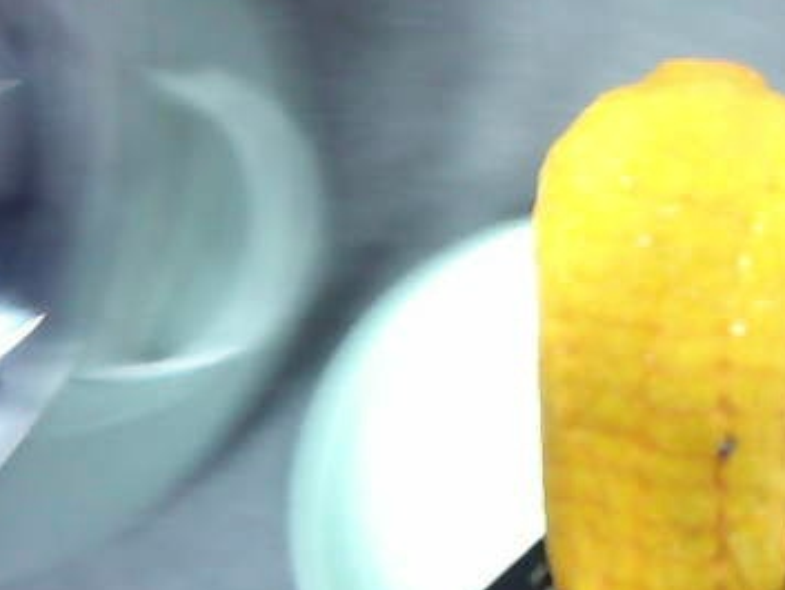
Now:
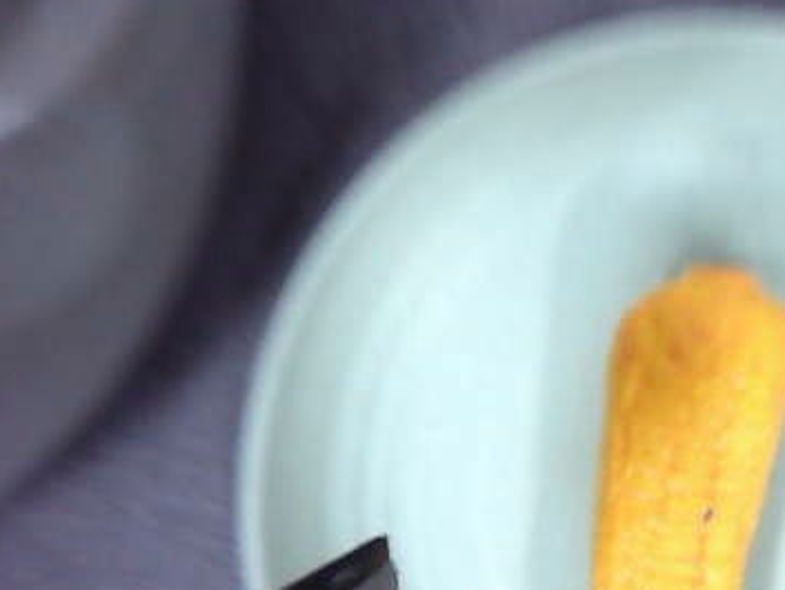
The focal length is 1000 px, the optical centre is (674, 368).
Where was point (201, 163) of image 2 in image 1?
[286, 302]
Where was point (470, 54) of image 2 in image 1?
[460, 206]
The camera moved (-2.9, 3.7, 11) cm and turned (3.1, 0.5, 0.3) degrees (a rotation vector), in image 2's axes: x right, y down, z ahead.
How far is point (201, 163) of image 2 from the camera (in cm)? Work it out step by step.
In image 1: (286, 302)
Lens distortion: small
Corrected for the turn = (286, 302) rotated by (-3.1, -0.5, -0.3) degrees = (277, 358)
Disparity in y = 358 - 163 = 195 px
Pixels from centre = 358 - 368 = -10 px
Depth = (focal length · move down - pixels from centre · move ahead) / disparity = (1000 · 3.7 - (-10) · 11) / 195 = (3700 - (-110)) / 195 = 3810 / 195 = 19.5 cm
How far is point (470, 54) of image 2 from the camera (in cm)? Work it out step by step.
In image 1: (460, 206)
Lens distortion: small
Corrected for the turn = (460, 206) rotated by (-3.1, -0.5, -0.3) degrees = (452, 262)
Disparity in y = 262 - 54 = 208 px
Pixels from centre = 262 - 368 = -106 px
Depth = (focal length · move down - pixels from centre · move ahead) / disparity = (1000 · 3.7 - (-106) · 11) / 208 = (3700 - (-1166)) / 208 = 4866 / 208 = 23.4 cm
